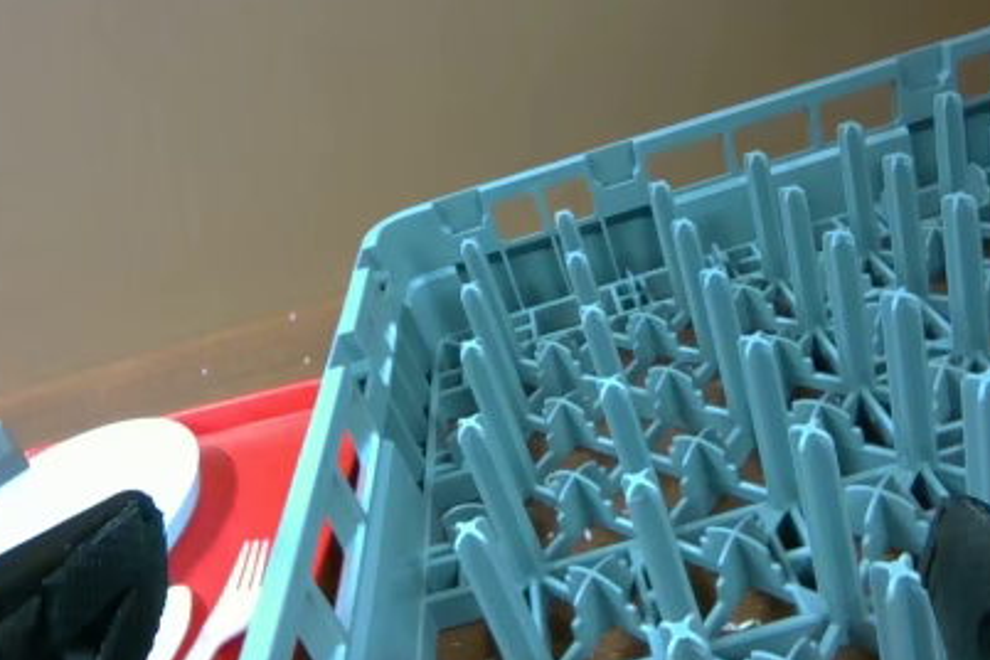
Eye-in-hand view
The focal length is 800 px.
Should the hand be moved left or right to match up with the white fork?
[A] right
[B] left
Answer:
B
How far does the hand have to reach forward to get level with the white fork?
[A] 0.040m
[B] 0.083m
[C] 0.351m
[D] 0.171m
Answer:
D
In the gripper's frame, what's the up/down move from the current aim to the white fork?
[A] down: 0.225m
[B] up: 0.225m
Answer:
A
